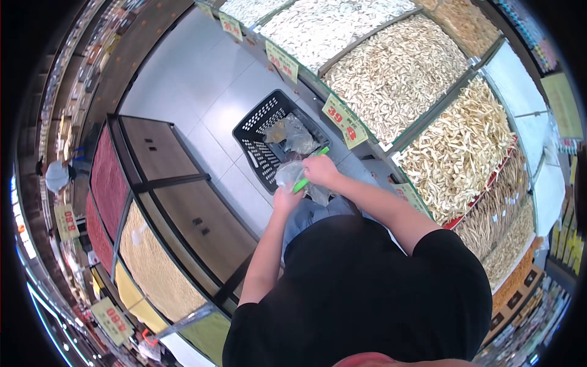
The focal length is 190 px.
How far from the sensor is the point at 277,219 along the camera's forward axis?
544mm

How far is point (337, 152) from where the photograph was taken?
1396 millimetres

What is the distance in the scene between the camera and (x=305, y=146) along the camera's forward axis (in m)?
1.28

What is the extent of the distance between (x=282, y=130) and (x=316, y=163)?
0.79 metres

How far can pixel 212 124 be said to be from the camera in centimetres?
156.0

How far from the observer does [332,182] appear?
1.810 feet

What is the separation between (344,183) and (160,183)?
3.707 feet

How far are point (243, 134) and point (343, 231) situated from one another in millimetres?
840

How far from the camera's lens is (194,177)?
1.32 metres

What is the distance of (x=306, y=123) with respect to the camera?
130.0 cm

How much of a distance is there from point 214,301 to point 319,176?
75.5 cm

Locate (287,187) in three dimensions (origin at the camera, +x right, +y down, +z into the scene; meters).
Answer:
(-0.048, -0.013, 0.603)

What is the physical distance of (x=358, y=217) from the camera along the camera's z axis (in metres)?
0.53

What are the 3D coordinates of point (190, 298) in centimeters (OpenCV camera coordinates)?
(-59.0, 56.8, 74.9)

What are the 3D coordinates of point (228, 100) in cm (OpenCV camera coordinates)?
(-69.7, -85.1, 152.8)

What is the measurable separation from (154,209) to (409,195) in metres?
1.24

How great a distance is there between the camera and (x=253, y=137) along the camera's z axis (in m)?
1.21
